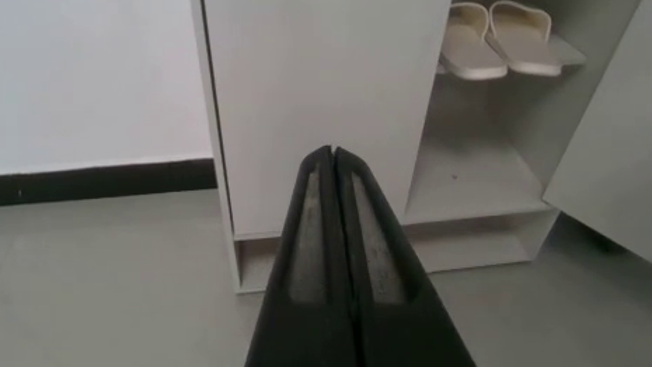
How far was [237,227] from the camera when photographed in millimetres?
632

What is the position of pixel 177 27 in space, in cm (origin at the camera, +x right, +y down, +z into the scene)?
(-24.5, -25.8, 73.8)

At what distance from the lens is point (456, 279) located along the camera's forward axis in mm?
830

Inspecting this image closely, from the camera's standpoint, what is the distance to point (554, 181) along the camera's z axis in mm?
737

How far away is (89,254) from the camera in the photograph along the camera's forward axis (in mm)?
820

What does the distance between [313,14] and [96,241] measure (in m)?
0.633

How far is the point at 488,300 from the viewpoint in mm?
807

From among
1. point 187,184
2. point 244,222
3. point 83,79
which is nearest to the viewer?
point 244,222

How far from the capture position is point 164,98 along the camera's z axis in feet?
2.668

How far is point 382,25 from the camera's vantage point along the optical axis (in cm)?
48.6

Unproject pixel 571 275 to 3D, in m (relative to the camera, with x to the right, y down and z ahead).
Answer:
(0.443, 0.166, 0.855)

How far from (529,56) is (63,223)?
86.0 cm

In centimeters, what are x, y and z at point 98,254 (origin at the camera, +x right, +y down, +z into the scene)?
(-42.1, 13.1, 82.1)

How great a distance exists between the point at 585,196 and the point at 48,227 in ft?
3.100

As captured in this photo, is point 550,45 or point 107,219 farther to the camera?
point 107,219

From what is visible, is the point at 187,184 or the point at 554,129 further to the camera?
the point at 187,184

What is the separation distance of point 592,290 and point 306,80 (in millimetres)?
665

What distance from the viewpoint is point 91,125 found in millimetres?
816

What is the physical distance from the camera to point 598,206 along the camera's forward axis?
27.61 inches

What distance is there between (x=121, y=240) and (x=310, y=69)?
0.558 meters

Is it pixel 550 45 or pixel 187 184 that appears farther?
pixel 187 184

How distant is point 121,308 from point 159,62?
42.6 cm

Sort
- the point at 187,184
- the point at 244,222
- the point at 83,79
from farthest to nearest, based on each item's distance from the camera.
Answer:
the point at 187,184 → the point at 83,79 → the point at 244,222
